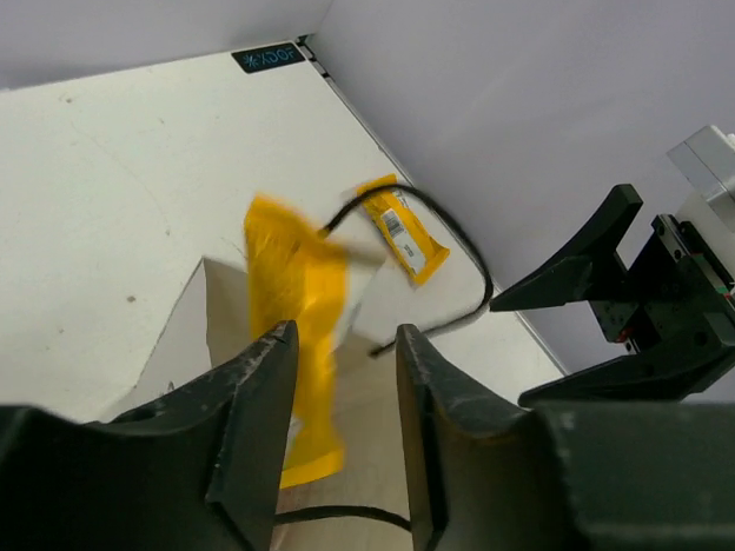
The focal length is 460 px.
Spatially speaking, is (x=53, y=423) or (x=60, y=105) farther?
(x=60, y=105)

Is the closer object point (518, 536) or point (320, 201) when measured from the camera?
point (518, 536)

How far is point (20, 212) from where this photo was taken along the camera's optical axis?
36.5 cm

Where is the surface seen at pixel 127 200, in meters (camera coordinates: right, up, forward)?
(-0.218, 0.068, 0.417)

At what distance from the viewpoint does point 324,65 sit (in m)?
0.696

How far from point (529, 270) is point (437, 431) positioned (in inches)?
24.63

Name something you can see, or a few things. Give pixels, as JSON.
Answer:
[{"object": "blurred yellow packet", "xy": [317, 303]}]

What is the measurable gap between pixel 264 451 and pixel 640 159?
1.822 feet

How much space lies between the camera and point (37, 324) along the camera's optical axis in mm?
338

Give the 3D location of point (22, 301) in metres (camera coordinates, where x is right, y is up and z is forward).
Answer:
(-0.258, -0.020, 0.339)

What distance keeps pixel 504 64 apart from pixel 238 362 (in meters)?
0.556

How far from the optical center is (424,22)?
58.3 centimetres

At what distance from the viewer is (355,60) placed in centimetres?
66.6

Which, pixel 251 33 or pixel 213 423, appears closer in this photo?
pixel 213 423

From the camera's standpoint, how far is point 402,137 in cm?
67.7

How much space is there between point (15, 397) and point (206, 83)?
378 millimetres

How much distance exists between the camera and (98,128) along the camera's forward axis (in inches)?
17.00

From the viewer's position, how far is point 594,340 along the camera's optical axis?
25.22 inches
